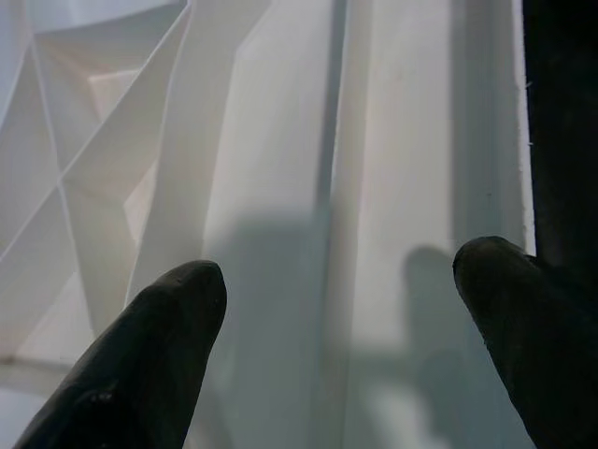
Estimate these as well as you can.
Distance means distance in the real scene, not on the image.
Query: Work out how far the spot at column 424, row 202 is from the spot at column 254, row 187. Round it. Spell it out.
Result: three inches
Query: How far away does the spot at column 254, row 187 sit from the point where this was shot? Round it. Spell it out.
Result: seven inches
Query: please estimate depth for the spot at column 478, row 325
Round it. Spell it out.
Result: four inches
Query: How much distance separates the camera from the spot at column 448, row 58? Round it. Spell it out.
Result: six inches
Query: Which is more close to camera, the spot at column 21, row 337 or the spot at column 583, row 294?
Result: the spot at column 583, row 294
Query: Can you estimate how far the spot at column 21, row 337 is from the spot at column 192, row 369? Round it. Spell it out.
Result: six inches
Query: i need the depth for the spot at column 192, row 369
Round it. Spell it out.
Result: three inches
